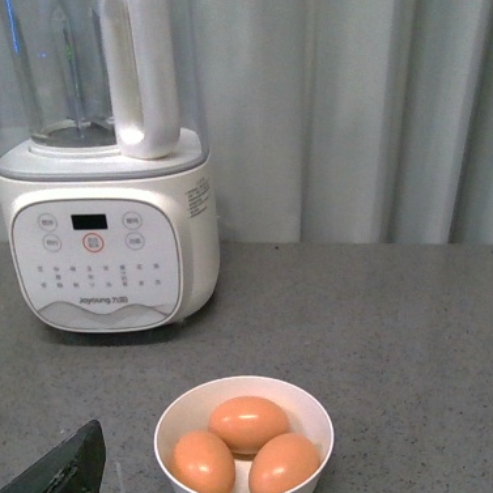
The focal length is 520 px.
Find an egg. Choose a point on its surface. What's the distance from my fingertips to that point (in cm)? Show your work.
Where the fingertips would meet: at (306, 435), depth: about 10.0 cm
Egg: at (285, 460), depth: about 33.2 cm
Ahead = object depth - fingertip depth = 33.2 - 10.0 = 23.2 cm
Right of the fingertips: about 0.5 cm
Down from the fingertips: about 6.9 cm
Distance = sqrt(ahead^2 + right^2 + down^2) = sqrt(23.2^2 + 0.5^2 + 6.9^2) = 24.2 cm
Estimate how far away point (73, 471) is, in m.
0.085
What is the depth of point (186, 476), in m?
0.332
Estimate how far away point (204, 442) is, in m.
0.347
